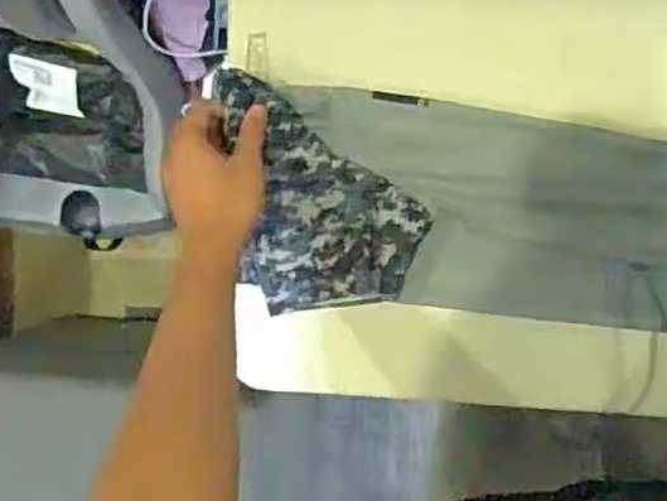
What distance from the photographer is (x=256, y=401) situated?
3.927 feet

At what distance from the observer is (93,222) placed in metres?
1.371

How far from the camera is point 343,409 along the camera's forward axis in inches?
59.23

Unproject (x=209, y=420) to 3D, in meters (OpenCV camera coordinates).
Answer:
(-0.071, 0.103, 0.488)

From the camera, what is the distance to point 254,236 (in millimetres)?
679

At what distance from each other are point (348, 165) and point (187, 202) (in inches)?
5.42

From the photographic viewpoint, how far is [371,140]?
65.0cm

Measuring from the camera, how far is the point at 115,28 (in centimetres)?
110.3

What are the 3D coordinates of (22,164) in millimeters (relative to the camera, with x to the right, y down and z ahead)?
(-529, -160, 1407)

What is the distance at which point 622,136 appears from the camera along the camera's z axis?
23.61 inches

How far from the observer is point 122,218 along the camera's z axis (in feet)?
4.504

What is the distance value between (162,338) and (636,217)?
1.297 ft

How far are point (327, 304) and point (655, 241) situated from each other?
303 millimetres

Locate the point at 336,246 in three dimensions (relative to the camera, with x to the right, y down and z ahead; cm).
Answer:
(0.7, -0.6, 67.6)

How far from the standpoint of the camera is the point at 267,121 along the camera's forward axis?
0.642 m
